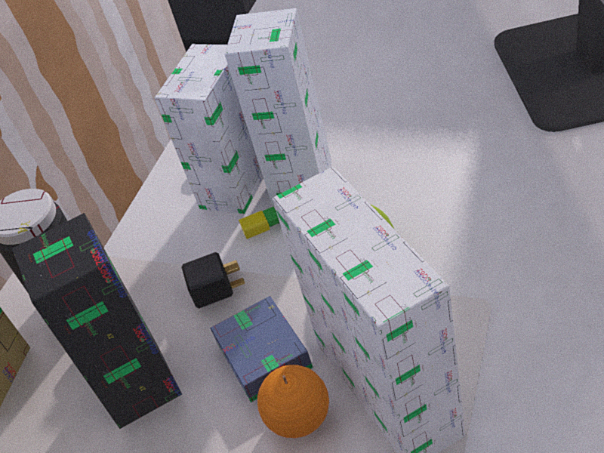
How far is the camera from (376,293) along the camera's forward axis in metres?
0.56

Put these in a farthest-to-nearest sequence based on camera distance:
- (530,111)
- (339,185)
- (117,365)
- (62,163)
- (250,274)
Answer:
(62,163) > (530,111) > (250,274) > (117,365) > (339,185)

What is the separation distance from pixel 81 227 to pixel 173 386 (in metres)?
0.19

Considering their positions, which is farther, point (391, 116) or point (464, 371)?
point (391, 116)

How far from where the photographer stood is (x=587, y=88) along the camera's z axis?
974 millimetres

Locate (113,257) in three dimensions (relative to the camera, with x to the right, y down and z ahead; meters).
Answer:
(-0.223, 0.036, 0.945)

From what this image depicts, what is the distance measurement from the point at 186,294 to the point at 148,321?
0.05 metres

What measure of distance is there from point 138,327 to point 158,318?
0.520 feet

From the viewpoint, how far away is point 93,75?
58.66 inches

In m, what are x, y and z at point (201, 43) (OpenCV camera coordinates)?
(-0.358, -0.651, 2.844)

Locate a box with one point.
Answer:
(96, 319)

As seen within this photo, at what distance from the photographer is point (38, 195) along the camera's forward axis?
818mm

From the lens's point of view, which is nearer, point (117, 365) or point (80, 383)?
point (117, 365)

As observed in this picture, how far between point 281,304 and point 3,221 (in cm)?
29.3

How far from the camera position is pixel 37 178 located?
4.483ft

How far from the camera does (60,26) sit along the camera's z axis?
1389 mm

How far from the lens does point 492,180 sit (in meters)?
0.91

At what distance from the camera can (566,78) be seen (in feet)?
3.27
